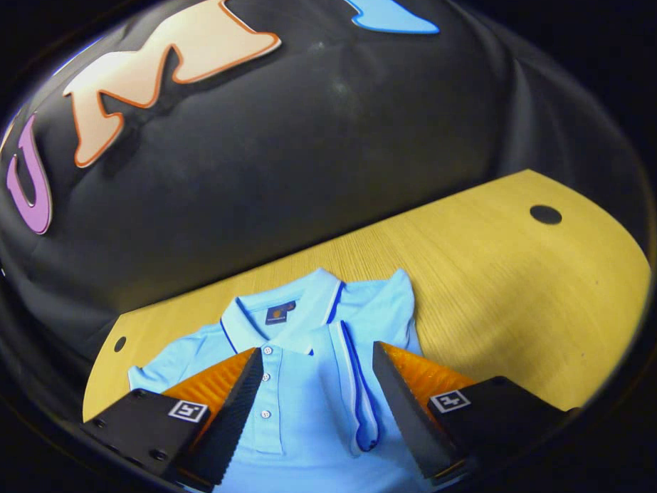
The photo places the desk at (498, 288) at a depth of 180 mm.
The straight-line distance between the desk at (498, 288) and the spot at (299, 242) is 283 mm.
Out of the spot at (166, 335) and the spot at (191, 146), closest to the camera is the spot at (191, 146).
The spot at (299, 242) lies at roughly 350 mm from the camera.
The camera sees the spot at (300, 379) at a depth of 178 mm.
